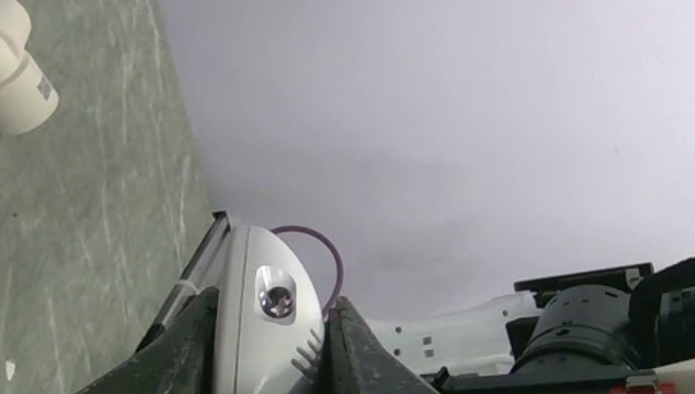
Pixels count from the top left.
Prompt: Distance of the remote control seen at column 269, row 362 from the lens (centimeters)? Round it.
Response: 10

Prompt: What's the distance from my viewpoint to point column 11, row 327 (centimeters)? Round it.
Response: 33

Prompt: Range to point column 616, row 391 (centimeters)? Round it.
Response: 22

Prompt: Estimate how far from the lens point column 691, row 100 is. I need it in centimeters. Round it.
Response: 77

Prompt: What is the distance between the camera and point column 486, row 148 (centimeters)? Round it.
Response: 77

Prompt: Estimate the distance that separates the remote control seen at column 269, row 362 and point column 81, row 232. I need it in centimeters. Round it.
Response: 37

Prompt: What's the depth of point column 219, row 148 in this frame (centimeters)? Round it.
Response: 76

